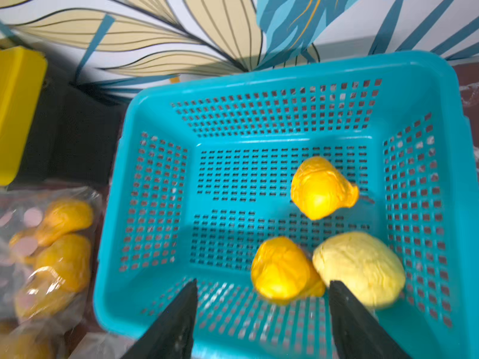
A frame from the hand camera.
The distance from the fingertips to the teal basket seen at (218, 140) is 26.7 centimetres.
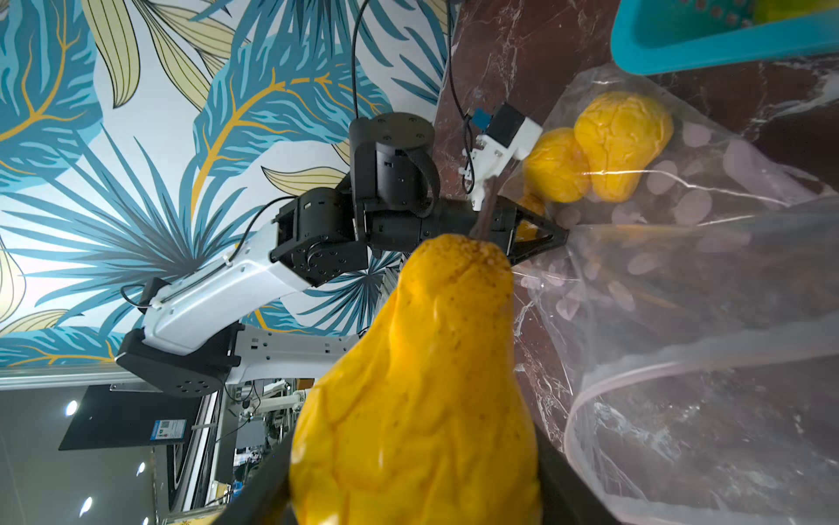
The distance from the fingertips to the yellow fruit seen at (625, 124) is 27.7 centimetres.
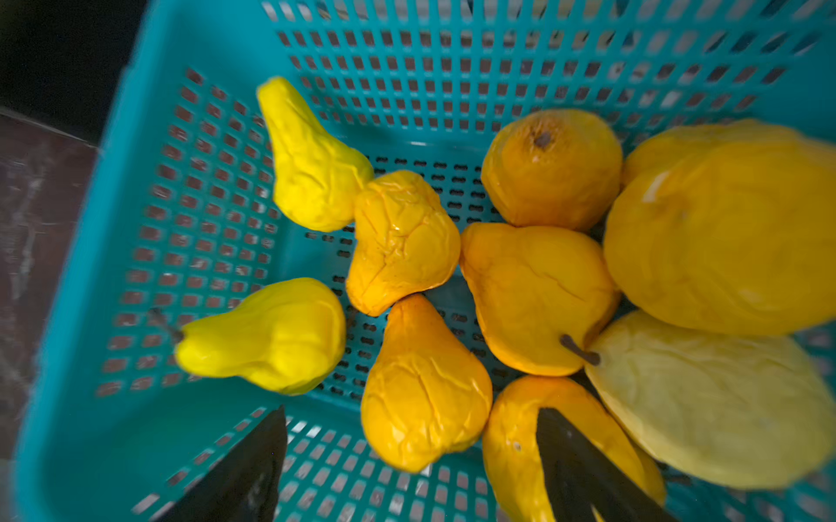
The distance from the fingertips to the yellow fruit seen at (428, 397) is 4.2 centimetres.
